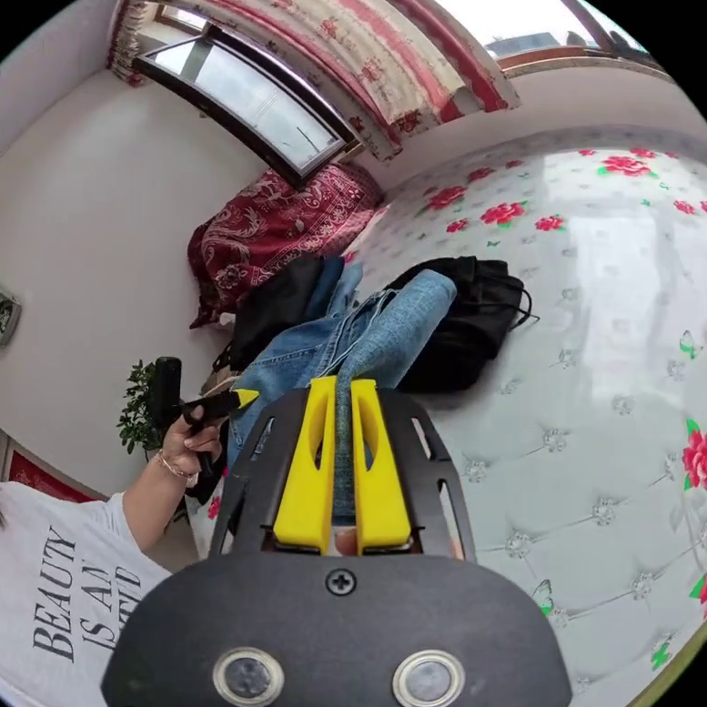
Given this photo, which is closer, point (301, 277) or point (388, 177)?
point (301, 277)

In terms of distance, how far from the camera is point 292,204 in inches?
47.29

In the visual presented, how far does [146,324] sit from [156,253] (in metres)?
0.436

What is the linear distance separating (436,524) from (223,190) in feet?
6.423

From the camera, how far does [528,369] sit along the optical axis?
356 mm

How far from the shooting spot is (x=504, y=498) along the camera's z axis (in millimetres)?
268

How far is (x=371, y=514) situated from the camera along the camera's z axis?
6.0cm

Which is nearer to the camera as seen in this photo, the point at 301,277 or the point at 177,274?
the point at 301,277

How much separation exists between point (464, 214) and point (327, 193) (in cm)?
82.4

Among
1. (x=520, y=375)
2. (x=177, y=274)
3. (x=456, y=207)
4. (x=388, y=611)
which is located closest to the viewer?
(x=388, y=611)

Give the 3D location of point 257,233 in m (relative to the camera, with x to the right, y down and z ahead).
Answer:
(-0.451, -0.596, 1.129)

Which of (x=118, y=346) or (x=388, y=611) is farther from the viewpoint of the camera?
(x=118, y=346)

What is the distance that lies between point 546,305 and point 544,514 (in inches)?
13.76

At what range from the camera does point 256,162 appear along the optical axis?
143.9cm

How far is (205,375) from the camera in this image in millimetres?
1346

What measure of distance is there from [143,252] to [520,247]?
1.774m

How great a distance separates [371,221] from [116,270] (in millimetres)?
1484

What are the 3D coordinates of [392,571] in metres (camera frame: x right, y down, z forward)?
(0.009, 0.045, 0.041)

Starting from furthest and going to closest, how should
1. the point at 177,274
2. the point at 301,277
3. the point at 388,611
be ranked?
the point at 177,274
the point at 301,277
the point at 388,611

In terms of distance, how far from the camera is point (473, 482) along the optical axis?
0.308 meters

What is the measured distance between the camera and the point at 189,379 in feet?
4.231

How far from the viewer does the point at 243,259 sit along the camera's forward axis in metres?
1.095

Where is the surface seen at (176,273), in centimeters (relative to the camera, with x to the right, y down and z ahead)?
(-103.7, -51.0, 127.4)
